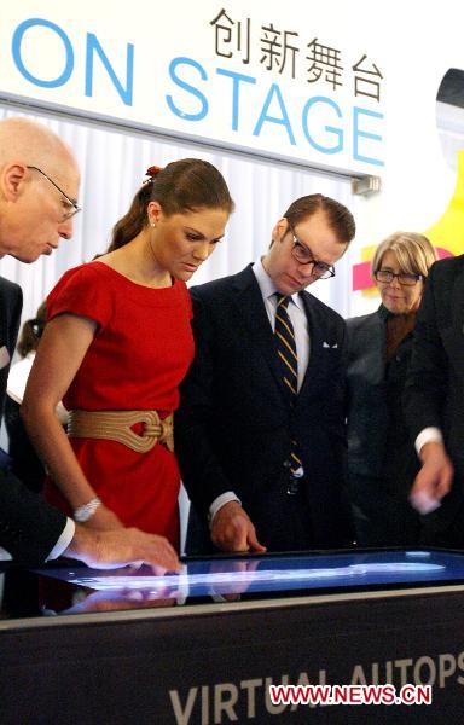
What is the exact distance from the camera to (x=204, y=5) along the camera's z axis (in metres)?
2.93

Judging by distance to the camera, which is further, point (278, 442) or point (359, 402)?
point (359, 402)

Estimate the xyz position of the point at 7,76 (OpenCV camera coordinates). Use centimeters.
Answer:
(-64, -81, 255)

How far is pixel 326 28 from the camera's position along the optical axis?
3217mm

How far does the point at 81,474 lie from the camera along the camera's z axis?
130cm

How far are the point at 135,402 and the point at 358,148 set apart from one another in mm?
2066

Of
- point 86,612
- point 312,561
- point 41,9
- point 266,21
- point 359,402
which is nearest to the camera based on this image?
point 86,612

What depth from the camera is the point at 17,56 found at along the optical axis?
8.34ft

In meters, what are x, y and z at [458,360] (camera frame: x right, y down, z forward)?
(0.40, 0.00, 1.57)

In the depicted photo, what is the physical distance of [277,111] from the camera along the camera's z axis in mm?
3062

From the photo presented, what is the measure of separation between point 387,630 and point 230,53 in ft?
8.08

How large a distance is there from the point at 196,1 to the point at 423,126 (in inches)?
46.0

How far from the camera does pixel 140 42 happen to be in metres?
2.78

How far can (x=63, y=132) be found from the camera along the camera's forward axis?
298 cm

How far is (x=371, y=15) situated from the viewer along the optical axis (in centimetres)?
336

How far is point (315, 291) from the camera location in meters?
3.56

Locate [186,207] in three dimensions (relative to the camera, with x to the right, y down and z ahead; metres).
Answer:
(-0.08, -0.27, 1.54)

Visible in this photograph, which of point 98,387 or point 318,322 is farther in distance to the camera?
point 318,322

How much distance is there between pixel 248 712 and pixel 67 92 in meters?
2.24

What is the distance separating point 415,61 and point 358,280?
901mm

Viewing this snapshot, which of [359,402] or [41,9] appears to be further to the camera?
[41,9]

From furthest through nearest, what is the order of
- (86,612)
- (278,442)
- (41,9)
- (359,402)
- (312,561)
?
(41,9) → (359,402) → (278,442) → (312,561) → (86,612)

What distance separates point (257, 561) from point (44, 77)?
1891 millimetres
